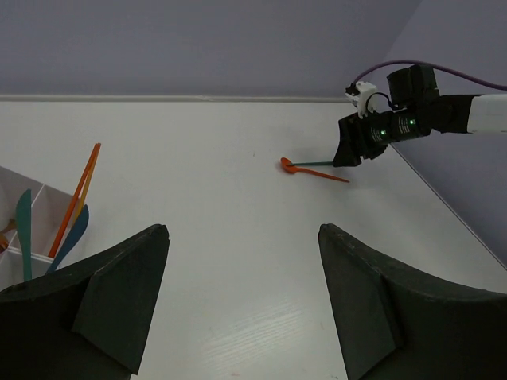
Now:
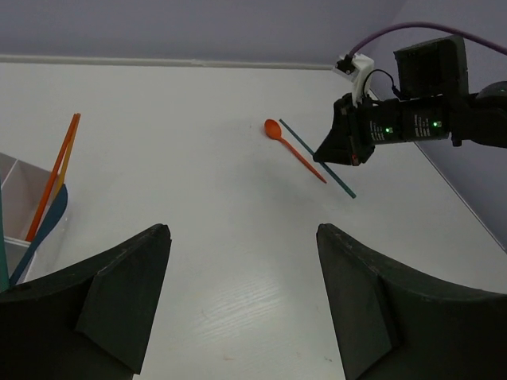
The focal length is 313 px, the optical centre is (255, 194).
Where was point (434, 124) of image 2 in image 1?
moved
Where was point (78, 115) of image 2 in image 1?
[99, 145]
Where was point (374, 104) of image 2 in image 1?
moved
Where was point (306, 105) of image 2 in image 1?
[310, 133]
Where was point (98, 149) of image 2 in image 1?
[115, 176]
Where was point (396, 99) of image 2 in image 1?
moved
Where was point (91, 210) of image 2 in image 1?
[107, 231]
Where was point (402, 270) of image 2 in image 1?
on the gripper
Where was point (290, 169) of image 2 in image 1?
[294, 193]
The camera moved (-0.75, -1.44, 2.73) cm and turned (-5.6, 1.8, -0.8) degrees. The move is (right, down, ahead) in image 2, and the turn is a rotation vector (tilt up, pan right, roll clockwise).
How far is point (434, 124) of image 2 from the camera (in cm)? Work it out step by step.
Same point in image 1: it moved, so can't triangulate
Estimated depth ≈ 37.6 cm
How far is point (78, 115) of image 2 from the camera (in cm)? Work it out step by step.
Same point in image 1: (99, 145)
Lens distortion: small
Without the rotation = (99, 145) rotated by (5.6, -1.8, 0.8) degrees = (84, 110)
Disparity in x = 84 − 78 = 6 px, too small to triangulate
Estimated depth ≈ 36.3 cm
